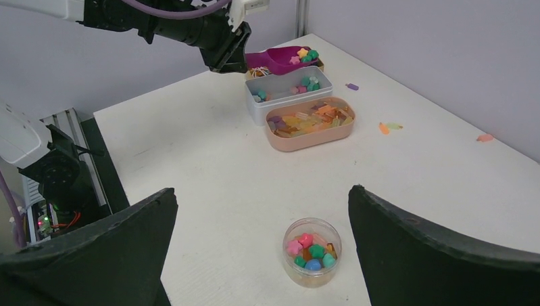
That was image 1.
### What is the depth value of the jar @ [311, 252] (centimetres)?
The range from the camera to the jar @ [311, 252] is 42.9 cm.

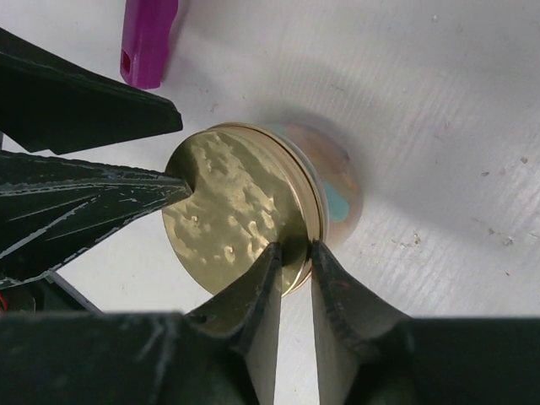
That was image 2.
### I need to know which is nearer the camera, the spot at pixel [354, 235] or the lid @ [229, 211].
Between the spot at pixel [354, 235] and the lid @ [229, 211], the one more in the foreground is the lid @ [229, 211].

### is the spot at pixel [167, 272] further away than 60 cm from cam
Nope

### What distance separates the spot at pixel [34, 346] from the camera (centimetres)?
Looking through the camera, the spot at pixel [34, 346] is about 3.3 cm away.

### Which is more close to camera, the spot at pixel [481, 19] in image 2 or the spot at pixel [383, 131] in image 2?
The nearer to the camera, of the spot at pixel [481, 19] in image 2 and the spot at pixel [383, 131] in image 2, is the spot at pixel [481, 19] in image 2.

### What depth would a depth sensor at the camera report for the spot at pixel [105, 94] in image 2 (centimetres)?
The spot at pixel [105, 94] in image 2 sits 16.5 cm from the camera.

